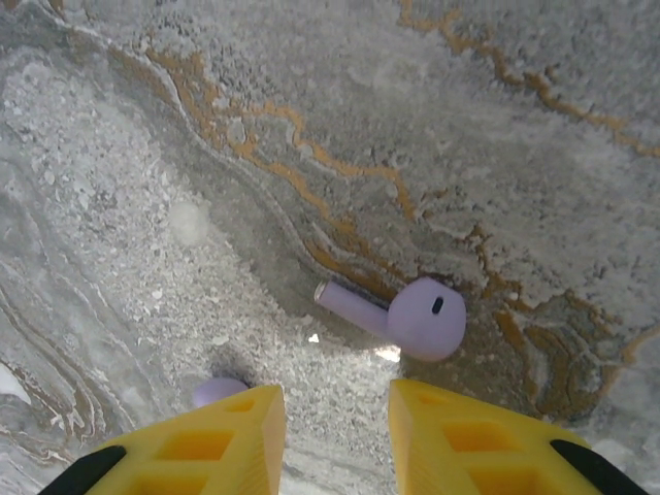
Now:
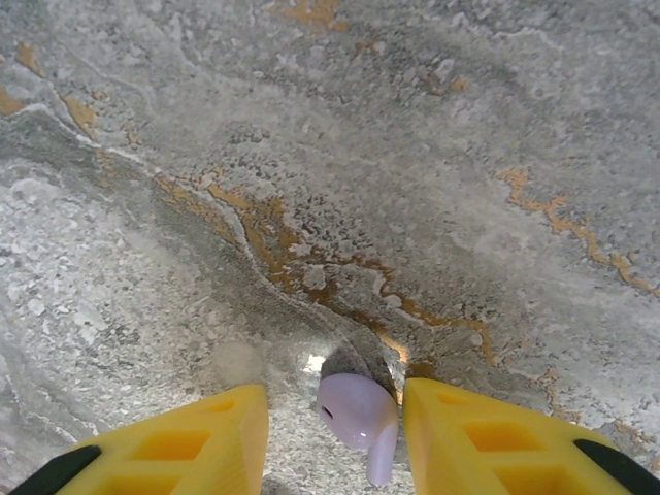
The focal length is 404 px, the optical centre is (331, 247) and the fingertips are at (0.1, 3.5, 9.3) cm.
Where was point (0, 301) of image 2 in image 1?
[28, 173]
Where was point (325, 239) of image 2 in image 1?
[239, 90]
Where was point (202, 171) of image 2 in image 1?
[140, 36]
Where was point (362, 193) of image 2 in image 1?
[263, 37]
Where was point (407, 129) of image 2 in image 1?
out of view
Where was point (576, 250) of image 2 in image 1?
[483, 72]
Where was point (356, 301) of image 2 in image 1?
[273, 153]
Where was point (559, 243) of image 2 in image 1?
[462, 67]
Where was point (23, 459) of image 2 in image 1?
[59, 317]
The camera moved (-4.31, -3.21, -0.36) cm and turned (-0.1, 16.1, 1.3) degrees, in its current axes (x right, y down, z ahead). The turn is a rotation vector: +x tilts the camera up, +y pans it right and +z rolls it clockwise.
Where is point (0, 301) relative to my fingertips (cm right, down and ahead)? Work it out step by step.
Same point in image 1: (28, 173)
Lens distortion: small
Corrected for the turn = (28, 173) rotated by (0.1, -16.1, -1.3) degrees = (-207, 159)
Disparity in x = -207 - 0 = -207 px
Pixels from centre = -207 - 331 = -538 px
Depth = (focal length × move right - pixels from centre × move ahead) / disparity = (404 × (-4.31) - (-538) × (-0.36)) / (-207) = (-1741.24 - 193.68) / (-207) = -1934.92 / (-207) = 9.3 cm
Right of the camera = (x - centre x) × depth / focal length = (0 - 331) × 9.3 / 404 = -7.6 cm
Down from the camera = (y - centre y) × depth / focal length = (301 - 247) × 9.3 / 404 = 1.2 cm
From the fingertips = (right, down, depth) - fingertips = (-7.6, 1.2, 9.3) - (0.1, 3.5, 9.3) = (-7.7, -2.3, 0.0) cm
Is that point where the fingertips would close? no
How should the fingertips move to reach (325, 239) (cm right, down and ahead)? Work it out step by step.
Same point in image 1: (239, 90)
Lens distortion: small
Corrected for the turn = (239, 90) rotated by (0.1, -16.1, -1.3) degrees = (103, 75)
Disparity in x = 103 - 325 = -222 px
Pixels from centre = 103 - 331 = -228 px
Depth = (focal length × move right - pixels from centre × move ahead) / disparity = (404 × (-4.31) - (-228) × (-0.36)) / (-222) = (-1741.24 - 82.08) / (-222) = -1823.32 / (-222) = 8.2 cm
Right of the camera = (x - centre x) × depth / focal length = (325 - 331) × 8.2 / 404 = -0.1 cm
Down from the camera = (y - centre y) × depth / focal length = (239 - 247) × 8.2 / 404 = -0.2 cm
From the fingertips = (right, down, depth) - fingertips = (-0.1, -0.2, 8.2) - (0.1, 3.5, 9.3) = (-0.2, -3.7, -1.1) cm
Is that point where the fingertips would close? no
